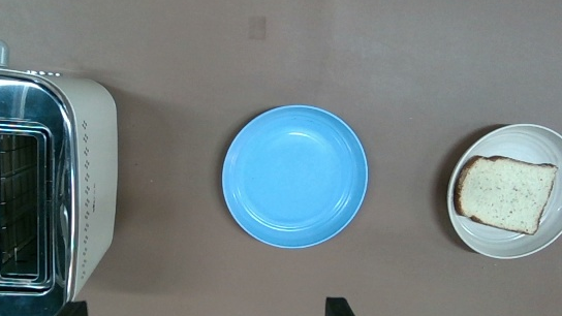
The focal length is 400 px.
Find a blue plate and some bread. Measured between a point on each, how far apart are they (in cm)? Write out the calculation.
Blue plate: at (294, 170), depth ≈ 55.4 cm
Bread: at (503, 193), depth ≈ 56.7 cm
Gap in the image plane ≈ 30.3 cm
Depth gap = 56.7 - 55.4 = 1.3 cm
Total distance = √(gap in the image plane² + depth gap²) = √(30.3² + 1.3²) = 30.3 cm
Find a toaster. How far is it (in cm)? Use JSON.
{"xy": [39, 129], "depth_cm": 35.4}
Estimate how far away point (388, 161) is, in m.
0.568
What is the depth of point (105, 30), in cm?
51.7
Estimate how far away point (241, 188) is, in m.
0.552
